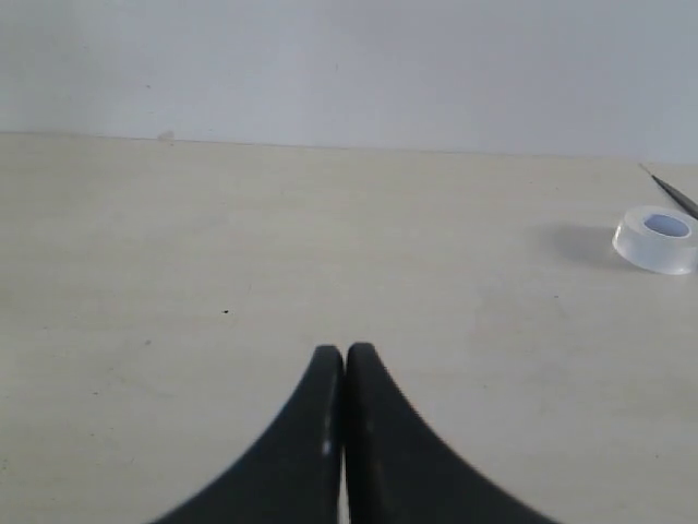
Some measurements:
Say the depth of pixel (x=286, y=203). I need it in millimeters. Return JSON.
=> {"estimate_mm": 552}
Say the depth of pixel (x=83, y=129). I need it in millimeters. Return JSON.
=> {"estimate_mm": 667}
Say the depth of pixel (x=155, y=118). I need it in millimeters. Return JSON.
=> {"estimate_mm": 659}
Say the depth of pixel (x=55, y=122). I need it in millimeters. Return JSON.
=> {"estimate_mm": 663}
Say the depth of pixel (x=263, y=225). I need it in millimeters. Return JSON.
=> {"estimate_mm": 513}
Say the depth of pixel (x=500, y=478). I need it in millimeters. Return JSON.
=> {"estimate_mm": 298}
